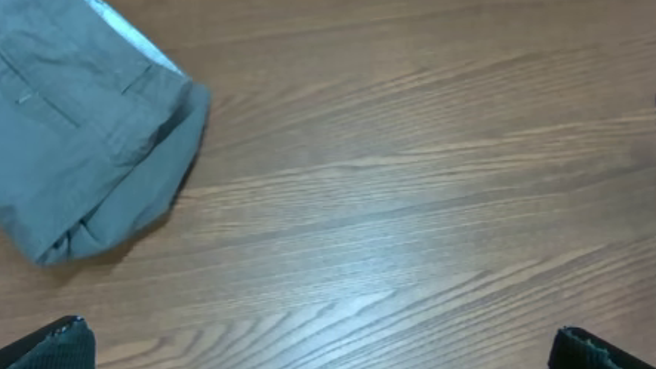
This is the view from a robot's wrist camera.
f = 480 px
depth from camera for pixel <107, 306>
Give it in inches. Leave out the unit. 19.9
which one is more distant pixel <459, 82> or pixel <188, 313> pixel <459, 82>
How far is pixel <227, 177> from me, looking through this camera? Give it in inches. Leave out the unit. 22.6
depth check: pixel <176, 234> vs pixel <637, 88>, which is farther pixel <637, 88>
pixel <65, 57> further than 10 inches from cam Yes
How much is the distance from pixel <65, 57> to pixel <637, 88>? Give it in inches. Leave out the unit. 28.6
